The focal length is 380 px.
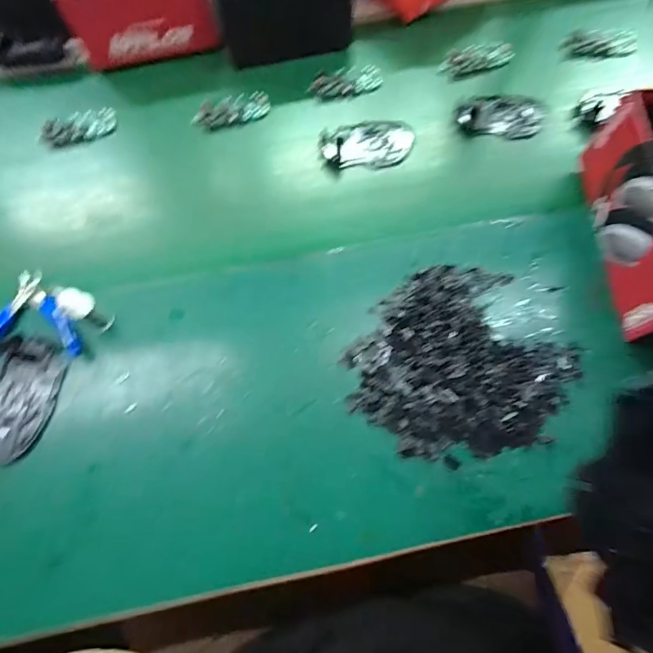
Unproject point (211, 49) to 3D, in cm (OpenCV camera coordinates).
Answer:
(-17.1, -41.2, 55.8)

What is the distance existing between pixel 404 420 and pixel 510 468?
0.102m

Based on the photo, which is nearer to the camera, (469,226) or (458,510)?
(458,510)

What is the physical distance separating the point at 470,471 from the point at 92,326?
392mm

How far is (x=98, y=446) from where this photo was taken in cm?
35.2

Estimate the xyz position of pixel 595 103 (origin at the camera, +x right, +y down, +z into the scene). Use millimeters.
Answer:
(353, -293, 493)

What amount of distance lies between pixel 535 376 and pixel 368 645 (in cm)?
30.4

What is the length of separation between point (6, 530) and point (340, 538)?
0.292 m

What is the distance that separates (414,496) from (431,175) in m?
0.366

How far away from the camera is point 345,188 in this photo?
0.467m

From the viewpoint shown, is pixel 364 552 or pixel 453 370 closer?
pixel 364 552

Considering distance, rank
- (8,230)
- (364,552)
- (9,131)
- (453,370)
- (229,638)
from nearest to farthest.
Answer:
(364,552), (453,370), (229,638), (8,230), (9,131)

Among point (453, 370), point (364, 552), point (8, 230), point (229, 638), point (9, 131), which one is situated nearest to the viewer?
point (364, 552)

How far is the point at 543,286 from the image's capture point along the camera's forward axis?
39.7 centimetres

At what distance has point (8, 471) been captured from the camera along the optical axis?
1.118ft

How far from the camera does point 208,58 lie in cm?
55.6

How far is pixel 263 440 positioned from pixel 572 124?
22.08 inches

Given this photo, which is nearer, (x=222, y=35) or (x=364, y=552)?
(x=364, y=552)

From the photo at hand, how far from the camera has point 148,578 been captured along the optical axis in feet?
1.034

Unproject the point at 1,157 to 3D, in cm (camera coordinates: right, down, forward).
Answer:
(-43.5, -22.6, 50.3)

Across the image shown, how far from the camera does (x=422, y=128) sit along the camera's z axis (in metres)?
0.491

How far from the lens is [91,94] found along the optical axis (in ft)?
1.777

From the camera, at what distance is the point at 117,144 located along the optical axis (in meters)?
0.502
